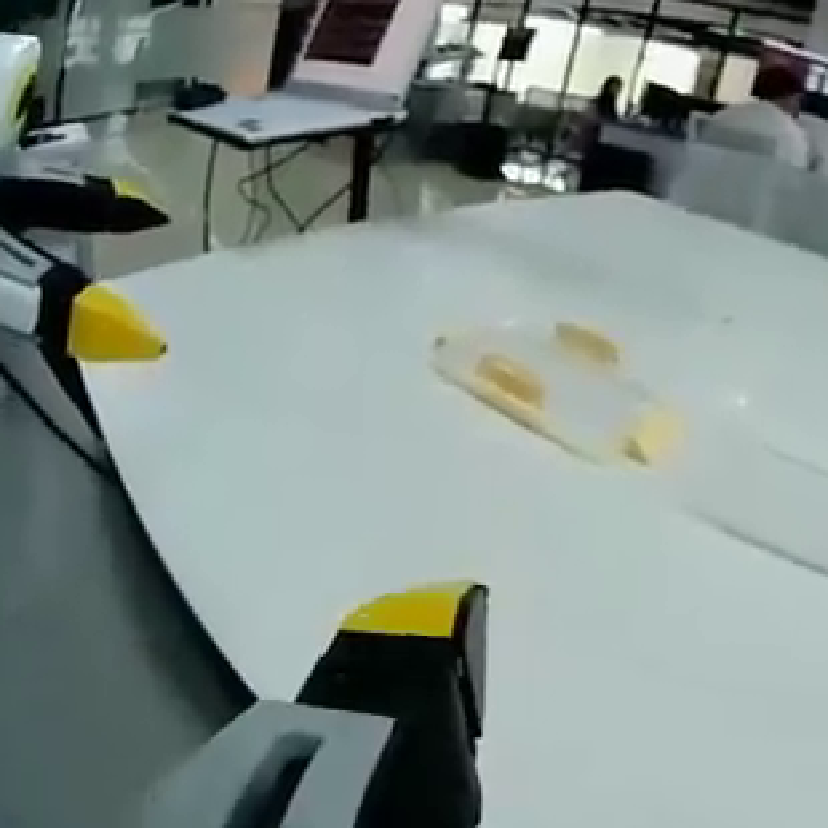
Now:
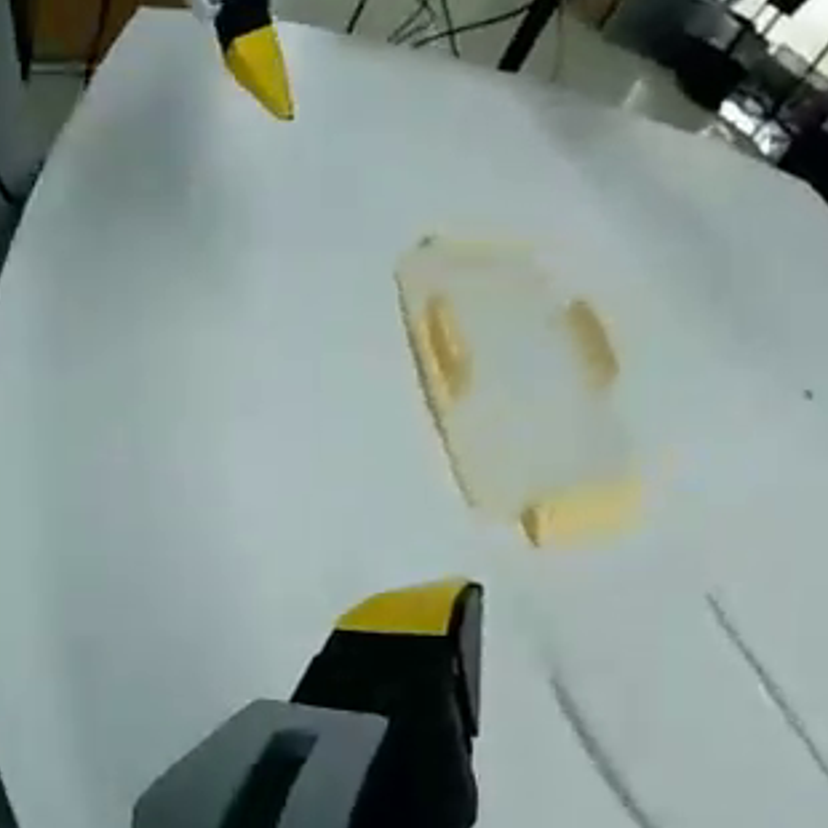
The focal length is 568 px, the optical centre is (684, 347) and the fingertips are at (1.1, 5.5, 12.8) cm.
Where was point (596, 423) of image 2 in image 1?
[624, 387]
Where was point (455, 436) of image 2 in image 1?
[552, 427]
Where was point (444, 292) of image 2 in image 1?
[487, 353]
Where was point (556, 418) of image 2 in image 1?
[599, 394]
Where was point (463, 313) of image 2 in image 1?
[512, 355]
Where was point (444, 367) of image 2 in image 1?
[520, 394]
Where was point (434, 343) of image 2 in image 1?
[502, 384]
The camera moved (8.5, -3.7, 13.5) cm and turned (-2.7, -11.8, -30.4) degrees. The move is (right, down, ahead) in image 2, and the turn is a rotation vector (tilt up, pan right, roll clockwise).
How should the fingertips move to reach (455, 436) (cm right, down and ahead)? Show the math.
Same point in image 1: (552, 427)
Lens distortion: large, but it has little effect on this depth
With the camera's turn undone = (552, 427) rotated by (2.7, 11.8, 30.4) degrees = (652, 354)
Shift in x = 652 − 455 = 197 px
Pixels from centre = 652 − 684 = -32 px
Depth = (focal length × move right − pixels from centre × move ahead) ÷ shift = (568 × 8.5 − (-32) × 13.5) ÷ 197 = (4828 − (-432)) ÷ 197 = 5260 ÷ 197 = 26.7 cm
Right of the camera ≈ -11.5 cm
Down from the camera ≈ 4.5 cm
From the fingertips = (right, down, depth) − fingertips = (-11.5, 4.5, 26.7) − (1.1, 5.5, 12.8) = (-12.6, -1.0, 13.9) cm
Between the fingers? no
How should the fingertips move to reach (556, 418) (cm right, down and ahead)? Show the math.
Same point in image 1: (599, 394)
Lens distortion: small
With the camera's turn undone = (599, 394) rotated by (2.7, 11.8, 30.4) degrees = (706, 349)
Shift in x = 706 − 556 = 150 px
Pixels from centre = 706 − 684 = 22 px
Depth = (focal length × move right − pixels from centre × move ahead) ÷ shift = (568 × 8.5 − 22 × 13.5) ÷ 150 = (4828 − 297) ÷ 150 = 4531 ÷ 150 = 30.2 cm
Right of the camera ≈ -7.0 cm
Down from the camera ≈ 3.9 cm
From the fingertips = (right, down, depth) − fingertips = (-7.0, 3.9, 30.2) − (1.1, 5.5, 12.8) = (-8.1, -1.6, 17.4) cm
Between the fingers? no
